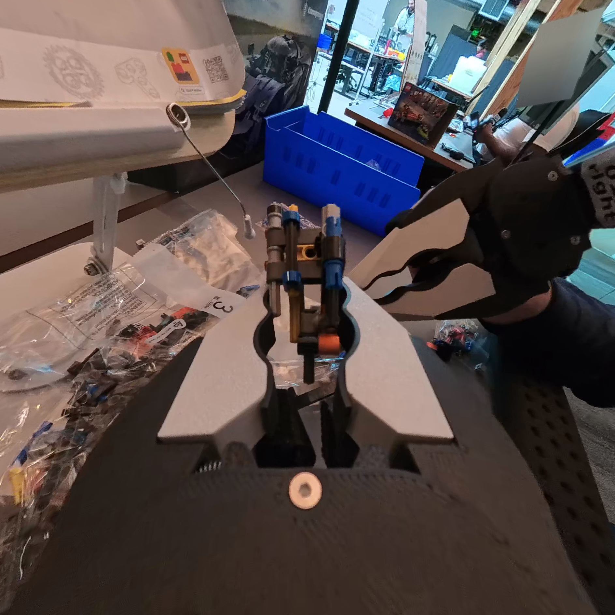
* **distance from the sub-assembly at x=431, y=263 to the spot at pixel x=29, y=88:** 8.6 inches
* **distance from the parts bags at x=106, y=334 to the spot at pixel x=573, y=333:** 18.1 inches
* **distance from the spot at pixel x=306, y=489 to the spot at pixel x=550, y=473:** 12.8 inches
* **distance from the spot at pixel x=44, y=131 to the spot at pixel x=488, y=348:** 18.3 inches
